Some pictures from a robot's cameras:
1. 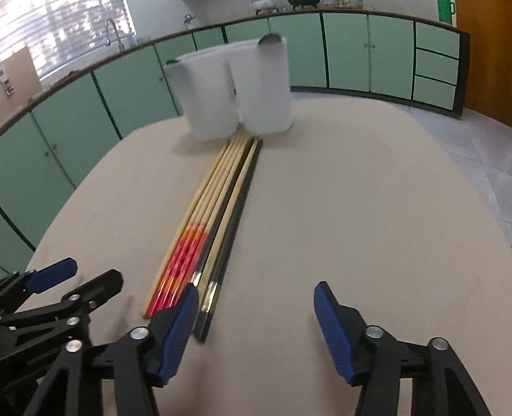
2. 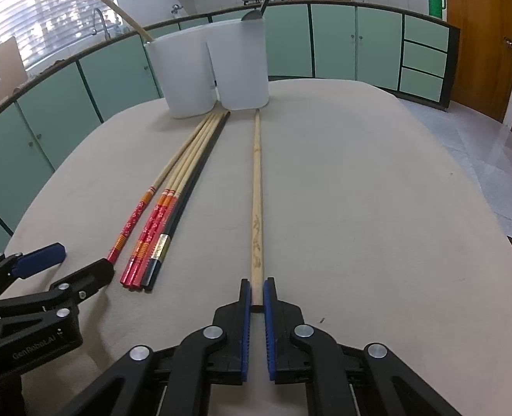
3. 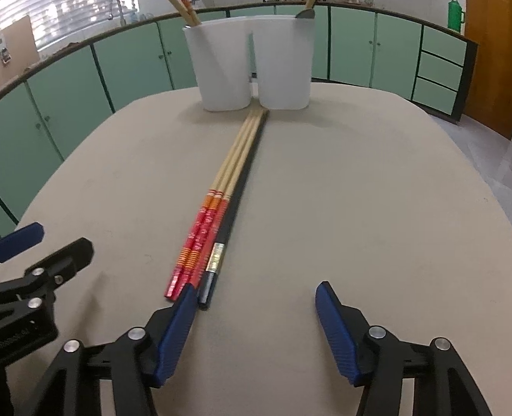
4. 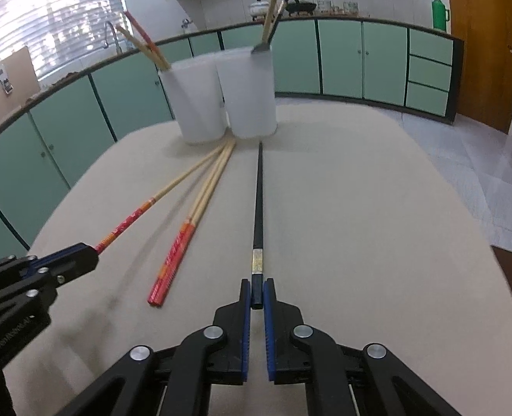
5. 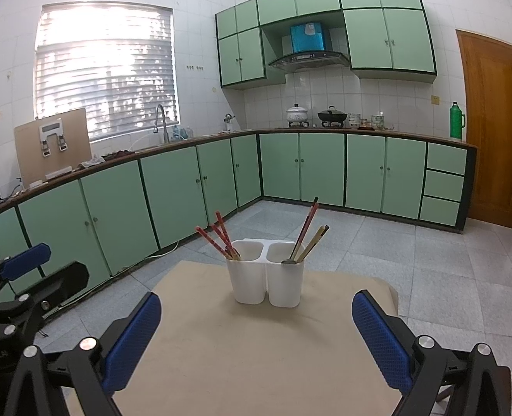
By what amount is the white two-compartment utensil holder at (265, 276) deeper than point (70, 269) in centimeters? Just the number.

35

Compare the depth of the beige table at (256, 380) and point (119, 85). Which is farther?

point (119, 85)

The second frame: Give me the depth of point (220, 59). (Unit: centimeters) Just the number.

24

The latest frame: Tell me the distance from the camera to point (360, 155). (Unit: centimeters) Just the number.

193

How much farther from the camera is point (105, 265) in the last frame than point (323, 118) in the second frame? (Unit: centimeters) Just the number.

105

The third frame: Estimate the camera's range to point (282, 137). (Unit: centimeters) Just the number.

23

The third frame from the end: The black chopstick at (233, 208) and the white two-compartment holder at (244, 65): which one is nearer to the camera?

black chopstick

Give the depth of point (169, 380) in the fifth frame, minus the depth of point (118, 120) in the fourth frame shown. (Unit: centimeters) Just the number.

-99

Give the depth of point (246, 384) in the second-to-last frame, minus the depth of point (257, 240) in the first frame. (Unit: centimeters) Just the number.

-7

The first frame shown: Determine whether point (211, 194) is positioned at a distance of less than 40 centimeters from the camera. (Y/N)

Y

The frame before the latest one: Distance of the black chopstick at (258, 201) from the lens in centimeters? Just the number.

20

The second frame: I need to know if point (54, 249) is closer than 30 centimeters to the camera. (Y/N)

Y

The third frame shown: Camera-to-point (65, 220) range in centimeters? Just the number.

18

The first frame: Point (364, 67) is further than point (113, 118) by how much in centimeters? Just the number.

32

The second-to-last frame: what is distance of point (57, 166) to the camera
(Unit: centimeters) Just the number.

99

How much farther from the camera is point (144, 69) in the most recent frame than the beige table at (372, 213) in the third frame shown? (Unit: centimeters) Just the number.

165

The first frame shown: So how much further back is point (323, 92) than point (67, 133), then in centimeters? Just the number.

91

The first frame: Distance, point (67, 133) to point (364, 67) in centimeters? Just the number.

212

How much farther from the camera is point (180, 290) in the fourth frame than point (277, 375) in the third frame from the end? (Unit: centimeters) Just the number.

7

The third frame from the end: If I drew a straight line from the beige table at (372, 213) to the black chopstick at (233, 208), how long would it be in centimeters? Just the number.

10

